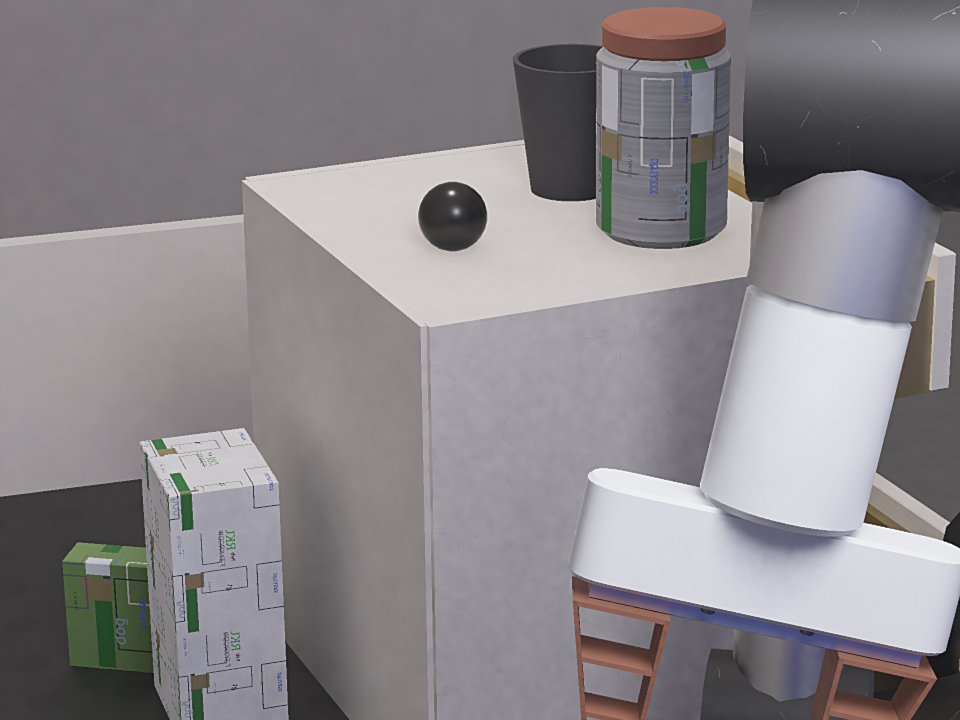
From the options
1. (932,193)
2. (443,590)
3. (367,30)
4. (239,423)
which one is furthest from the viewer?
(367,30)

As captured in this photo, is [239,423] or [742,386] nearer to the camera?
[742,386]

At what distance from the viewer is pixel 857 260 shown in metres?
0.85

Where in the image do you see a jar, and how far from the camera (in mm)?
[662,127], 1492 mm

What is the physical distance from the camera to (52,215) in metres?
4.08

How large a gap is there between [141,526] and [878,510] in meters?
0.53

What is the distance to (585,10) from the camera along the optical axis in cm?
451.3

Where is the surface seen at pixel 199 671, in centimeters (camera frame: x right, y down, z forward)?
(-16.6, 18.5, 157.6)

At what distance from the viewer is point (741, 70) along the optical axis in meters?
4.74

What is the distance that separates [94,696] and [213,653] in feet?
0.40

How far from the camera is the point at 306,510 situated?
5.381 feet

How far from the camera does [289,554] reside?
66.41 inches

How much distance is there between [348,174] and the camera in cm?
166.8

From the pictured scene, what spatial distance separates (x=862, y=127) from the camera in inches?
32.90

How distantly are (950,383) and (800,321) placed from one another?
3036mm

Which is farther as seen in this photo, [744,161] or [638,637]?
[638,637]

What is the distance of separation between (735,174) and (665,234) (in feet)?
0.81

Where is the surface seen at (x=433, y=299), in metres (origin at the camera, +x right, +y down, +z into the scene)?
(-0.025, -0.033, 1.448)

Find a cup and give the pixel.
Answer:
[559, 119]
